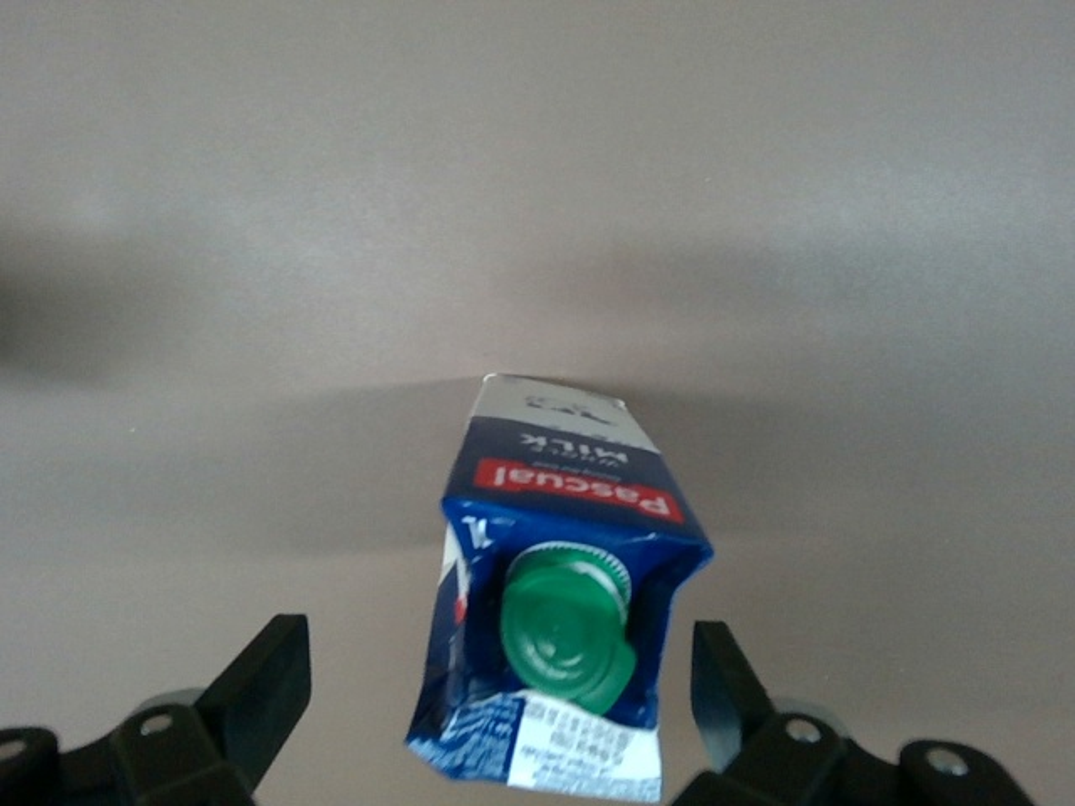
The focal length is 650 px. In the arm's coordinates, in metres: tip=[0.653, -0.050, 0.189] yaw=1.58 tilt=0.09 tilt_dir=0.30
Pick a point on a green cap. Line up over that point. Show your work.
Green cap: pixel (568, 650)
Where the gripper would land: (501, 656)
Error right in the picture ≈ 0.016 m
Error up in the picture ≈ 0.009 m
Picture right, in the arm's axes = (cos(yaw), sin(yaw)) = (cos(1.58), sin(1.58)) = (-0.009, 1.000)
Picture up, in the arm's axes = (-sin(yaw), cos(yaw)) = (-1.000, -0.009)
Move = error right · picture right + error up · picture up = 0.016 · (-0.009, 1.000) + 0.009 · (-1.000, -0.009) = (-0.009, 0.016) m
Target = tip + move = (0.653, -0.050) + (-0.009, 0.016) = (0.644, -0.034) m
Distance to move = √((-0.009)² + 0.016²) = 0.018 m
Lined up already (within 0.02 m)? 0.018 < 0.02, so yes
